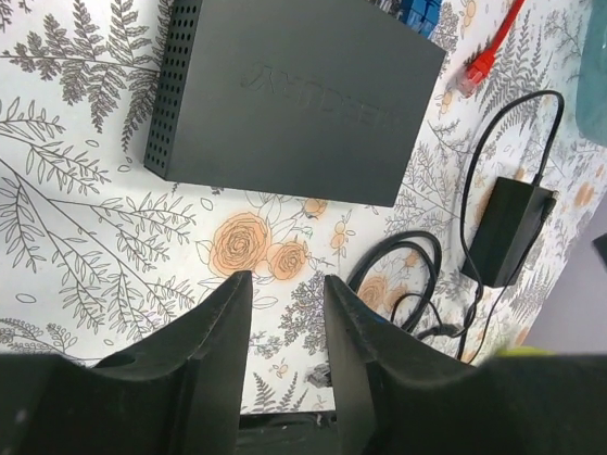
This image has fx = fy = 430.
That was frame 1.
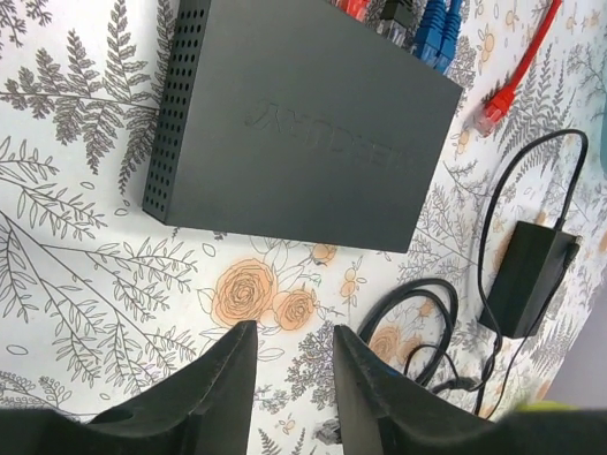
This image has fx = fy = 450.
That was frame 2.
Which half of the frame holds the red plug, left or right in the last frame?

right

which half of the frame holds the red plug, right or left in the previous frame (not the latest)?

right

